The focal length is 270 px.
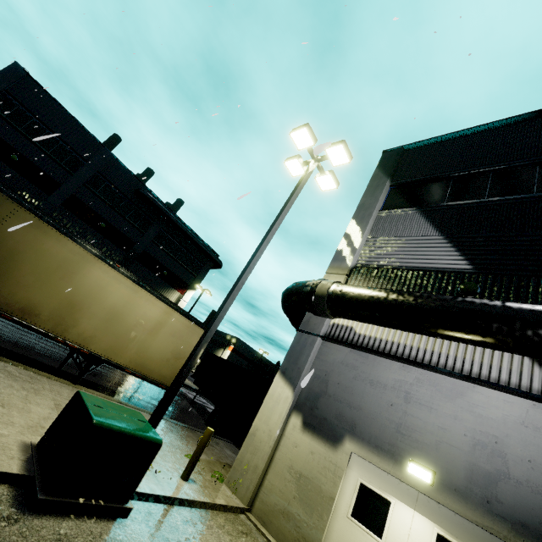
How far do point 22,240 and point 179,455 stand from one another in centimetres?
744

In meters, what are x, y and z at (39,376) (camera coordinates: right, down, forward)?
(-6.59, 3.00, 7.71)

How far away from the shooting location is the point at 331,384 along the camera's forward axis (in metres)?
7.90

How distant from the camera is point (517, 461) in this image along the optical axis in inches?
198

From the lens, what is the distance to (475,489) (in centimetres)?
511

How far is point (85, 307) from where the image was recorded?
851cm

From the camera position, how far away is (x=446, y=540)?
4.99m

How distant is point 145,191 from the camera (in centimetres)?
2859

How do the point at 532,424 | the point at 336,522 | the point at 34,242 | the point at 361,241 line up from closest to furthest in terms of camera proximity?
1. the point at 532,424
2. the point at 336,522
3. the point at 34,242
4. the point at 361,241

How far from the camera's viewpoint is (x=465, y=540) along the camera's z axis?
4859 mm

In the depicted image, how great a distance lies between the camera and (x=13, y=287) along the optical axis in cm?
734

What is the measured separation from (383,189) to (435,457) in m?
9.63

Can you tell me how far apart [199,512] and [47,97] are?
32.3 metres

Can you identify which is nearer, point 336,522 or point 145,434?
point 145,434

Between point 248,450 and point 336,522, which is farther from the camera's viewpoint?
point 248,450

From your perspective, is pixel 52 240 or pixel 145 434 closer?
pixel 145 434

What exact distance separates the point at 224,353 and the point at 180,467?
58601 mm

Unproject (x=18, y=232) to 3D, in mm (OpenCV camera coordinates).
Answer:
(-6854, -1045, 7348)

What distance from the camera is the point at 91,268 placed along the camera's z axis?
28.1 feet

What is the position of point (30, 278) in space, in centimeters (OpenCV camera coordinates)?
(-673, 20, 757)

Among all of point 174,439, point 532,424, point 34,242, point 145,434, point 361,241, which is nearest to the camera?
point 145,434

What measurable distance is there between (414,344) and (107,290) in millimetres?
9470

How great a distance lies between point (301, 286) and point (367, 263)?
2.87 m
